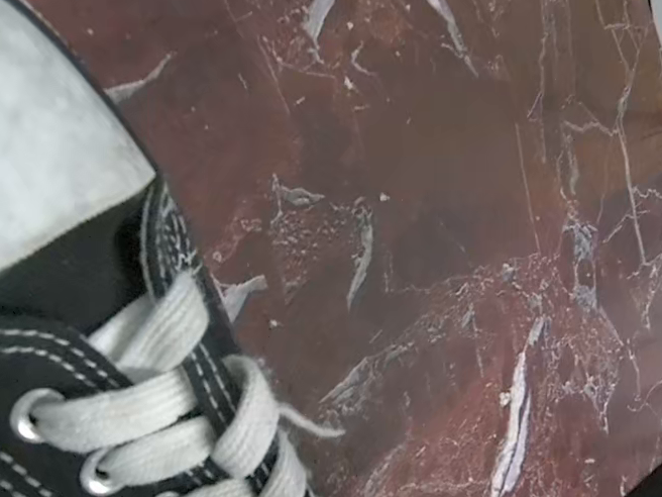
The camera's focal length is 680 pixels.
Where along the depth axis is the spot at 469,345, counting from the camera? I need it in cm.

28.3cm

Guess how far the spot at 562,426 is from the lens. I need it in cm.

32.7cm

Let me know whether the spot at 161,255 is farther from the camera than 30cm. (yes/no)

no

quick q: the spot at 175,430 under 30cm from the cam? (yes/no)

yes

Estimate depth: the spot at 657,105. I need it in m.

0.514m

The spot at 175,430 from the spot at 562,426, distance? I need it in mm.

250mm

